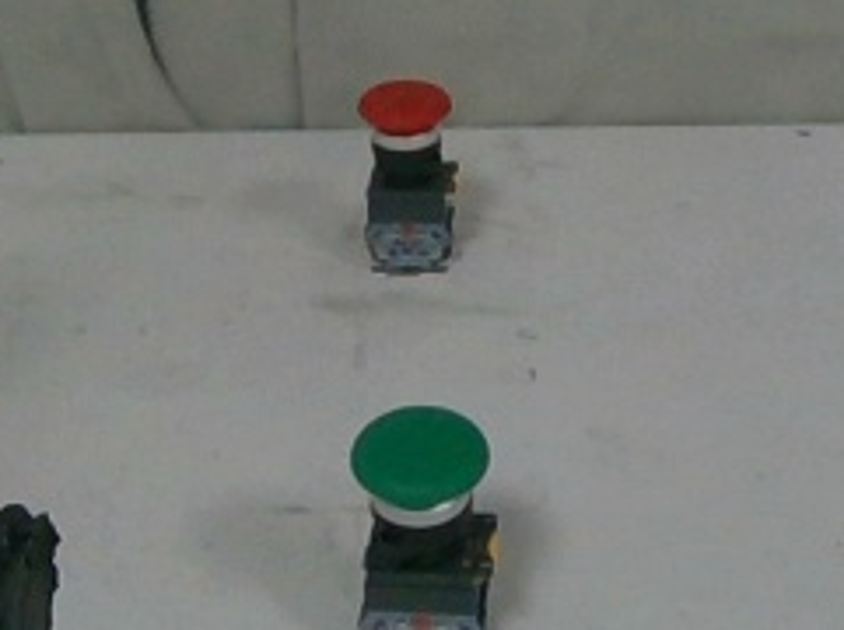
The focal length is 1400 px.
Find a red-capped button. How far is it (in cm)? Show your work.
Location: (407, 110)
Opposite edges: (358, 110), (450, 110)
Size in pixels = 450 - 358 = 92 px
True size ≈ 3.7 cm
Distance = focal length × true size / size in pixels = 1400 × 3.7 / 92 = 56.3 cm
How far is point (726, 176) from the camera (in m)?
0.663
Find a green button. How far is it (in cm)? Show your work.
Location: (418, 460)
Opposite edges: (351, 458), (488, 458)
Size in pixels = 488 - 351 = 137 px
True size ≈ 3.8 cm
Distance = focal length × true size / size in pixels = 1400 × 3.8 / 137 = 38.8 cm
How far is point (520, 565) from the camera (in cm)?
45.2
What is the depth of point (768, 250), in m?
0.609
